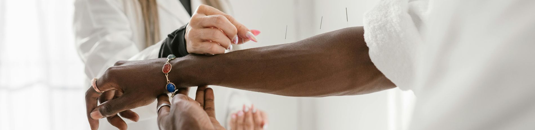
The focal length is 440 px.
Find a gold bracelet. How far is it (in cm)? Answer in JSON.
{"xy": [166, 71], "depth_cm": 62.5}
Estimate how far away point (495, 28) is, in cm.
41.9
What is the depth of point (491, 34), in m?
0.421
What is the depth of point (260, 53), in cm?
62.9
